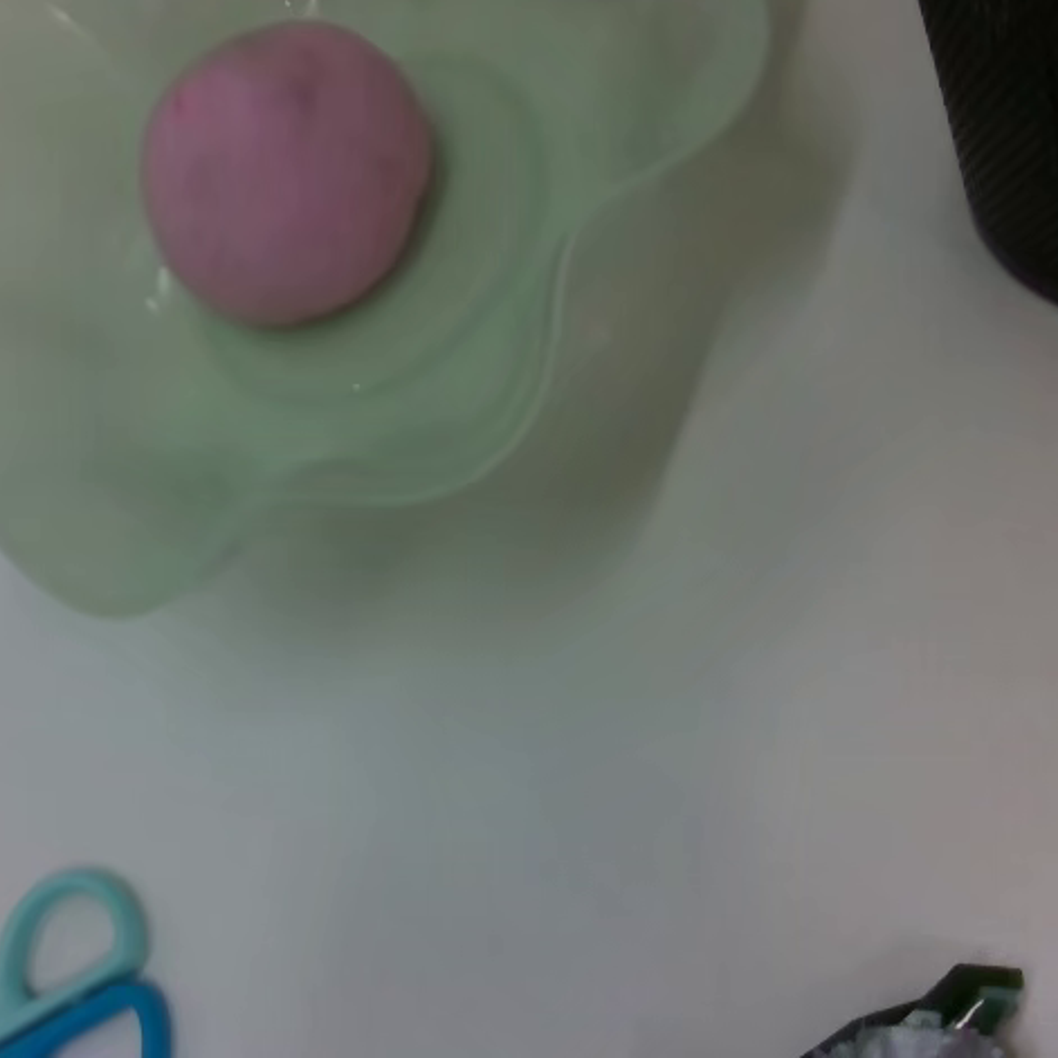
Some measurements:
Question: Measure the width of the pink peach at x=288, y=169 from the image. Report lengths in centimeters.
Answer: 6.4 cm

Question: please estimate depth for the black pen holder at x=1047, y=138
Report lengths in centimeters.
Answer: 19.3 cm

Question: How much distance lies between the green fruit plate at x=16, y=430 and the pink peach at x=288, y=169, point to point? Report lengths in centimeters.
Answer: 8.3 cm

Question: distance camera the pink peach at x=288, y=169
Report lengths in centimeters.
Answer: 27.5 cm

